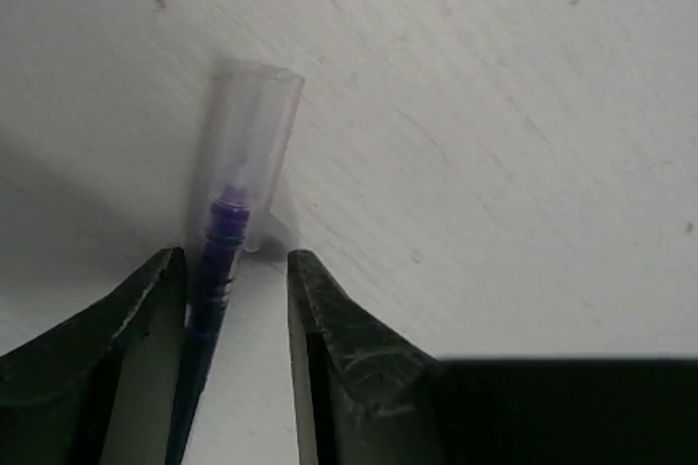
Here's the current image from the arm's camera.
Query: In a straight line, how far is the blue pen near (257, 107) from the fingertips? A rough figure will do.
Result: Approx. 4 centimetres.
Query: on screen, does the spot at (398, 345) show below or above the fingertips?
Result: Below.
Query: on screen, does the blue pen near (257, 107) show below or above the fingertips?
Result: Above.
